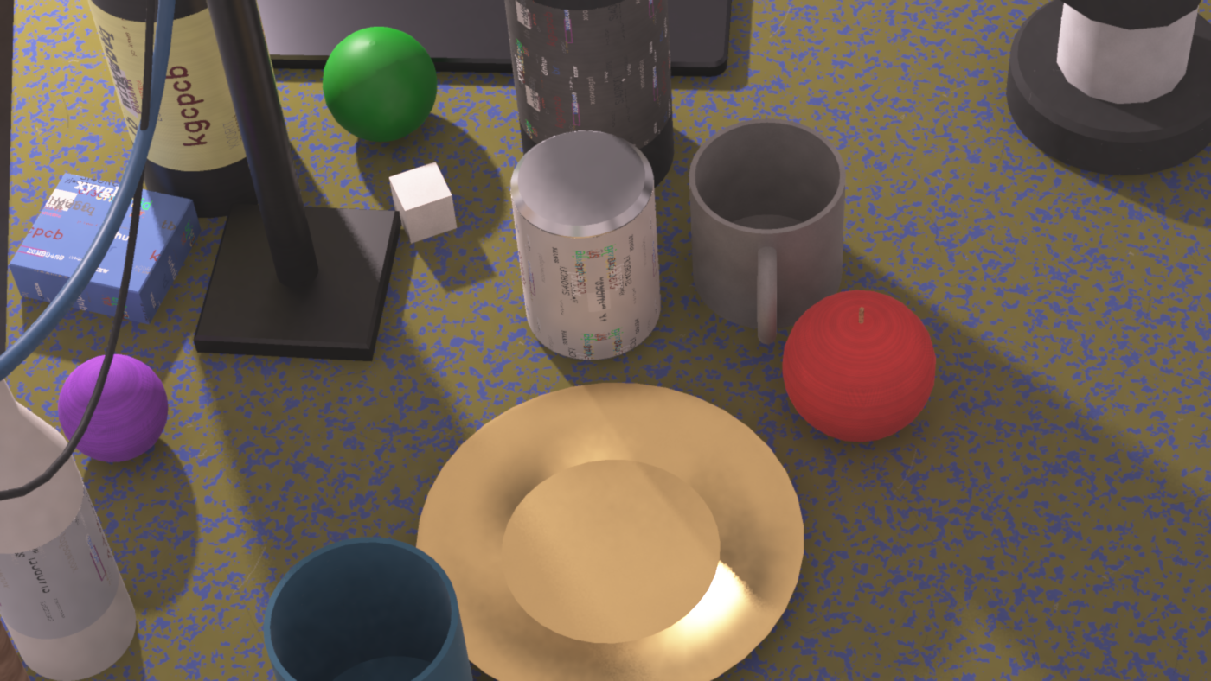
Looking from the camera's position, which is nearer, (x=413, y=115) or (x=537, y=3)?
(x=537, y=3)

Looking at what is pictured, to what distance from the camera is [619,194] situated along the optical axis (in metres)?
1.184

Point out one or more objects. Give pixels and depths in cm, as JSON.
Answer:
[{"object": "plate", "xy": [614, 537], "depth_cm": 118.0}, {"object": "ball", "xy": [118, 410], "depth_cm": 119.2}]

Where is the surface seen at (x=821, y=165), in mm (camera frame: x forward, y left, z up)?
(1258, -117, 95)

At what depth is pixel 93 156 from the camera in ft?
4.507

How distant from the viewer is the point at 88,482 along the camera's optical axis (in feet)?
4.019

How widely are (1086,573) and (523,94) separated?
0.402 m

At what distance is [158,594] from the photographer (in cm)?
117.9

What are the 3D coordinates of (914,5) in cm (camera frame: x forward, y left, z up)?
(141.6, -18.9, 20.5)

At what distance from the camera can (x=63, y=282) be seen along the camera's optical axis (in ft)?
4.210

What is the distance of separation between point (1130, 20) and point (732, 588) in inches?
14.76

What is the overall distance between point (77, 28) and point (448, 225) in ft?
0.984

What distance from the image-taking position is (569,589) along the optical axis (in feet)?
3.814

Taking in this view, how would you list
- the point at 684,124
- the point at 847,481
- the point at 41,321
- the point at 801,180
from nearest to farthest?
the point at 41,321 < the point at 847,481 < the point at 801,180 < the point at 684,124

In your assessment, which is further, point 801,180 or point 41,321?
point 801,180

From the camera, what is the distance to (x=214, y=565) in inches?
46.77

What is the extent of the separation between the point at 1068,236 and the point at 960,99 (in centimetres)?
12.0

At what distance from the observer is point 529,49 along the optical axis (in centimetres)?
124.4
